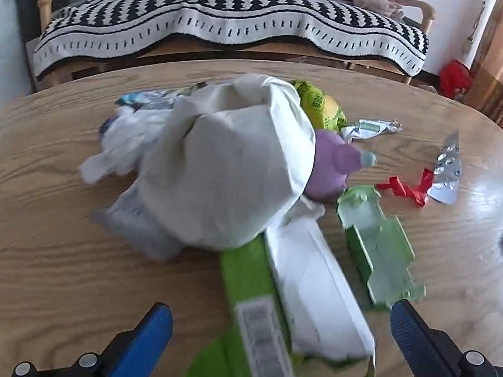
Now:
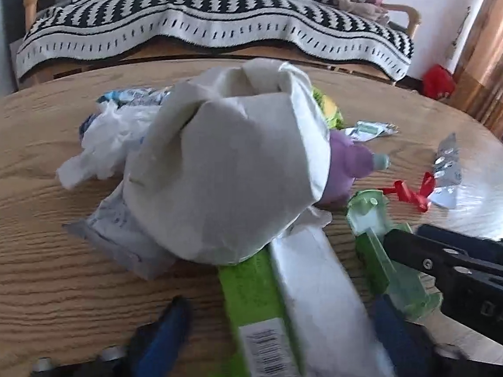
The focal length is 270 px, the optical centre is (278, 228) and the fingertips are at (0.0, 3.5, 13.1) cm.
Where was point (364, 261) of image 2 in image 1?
[352, 251]
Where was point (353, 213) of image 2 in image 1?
[343, 207]
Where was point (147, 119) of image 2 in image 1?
[160, 121]
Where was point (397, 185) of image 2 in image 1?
[392, 181]
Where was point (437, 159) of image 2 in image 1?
[439, 156]
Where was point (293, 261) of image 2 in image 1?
[284, 248]
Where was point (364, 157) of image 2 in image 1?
[352, 156]
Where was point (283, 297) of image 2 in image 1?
[275, 279]
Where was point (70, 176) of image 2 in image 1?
[91, 172]
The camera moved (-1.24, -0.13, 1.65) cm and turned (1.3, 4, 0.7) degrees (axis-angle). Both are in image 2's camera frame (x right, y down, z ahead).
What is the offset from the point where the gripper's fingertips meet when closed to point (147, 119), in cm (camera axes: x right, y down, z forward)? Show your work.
Same point in image 1: (160, 121)
Lens distortion: too large to triangulate
Estimated depth ≈ 12.9 cm
Right of the camera ≈ -7.3 cm
Down from the camera ≈ -6.1 cm
Offset = (right, down, depth) - fingertips = (-7.3, -6.1, 12.9) - (0.0, 3.5, 13.1) = (-7.3, -9.6, -0.2) cm
Between the fingers? no
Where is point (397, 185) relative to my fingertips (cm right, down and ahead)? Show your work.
Same point in image 1: (392, 181)
Lens distortion: large, but it mostly cancels out here
Without the rotation = (392, 181) rotated by (-1.3, -4, -0.7) degrees = (370, 187)
Shift in x = 370 - 397 = -27 px
Pixels from centre = 370 - 278 = 92 px
Depth = (focal length × move right - pixels from centre × move ahead) / shift = (270 × (-1.24) - 92 × 1.65) / (-27) = (-334.8 - 151.8) / (-27) = -486.6 / (-27) = 18.0 cm
Right of the camera ≈ 8.6 cm
Down from the camera ≈ -3.1 cm
Offset = (right, down, depth) - fingertips = (8.6, -3.1, 18.0) - (0.0, 3.5, 13.1) = (8.6, -6.6, 4.9) cm
Between the fingers? no
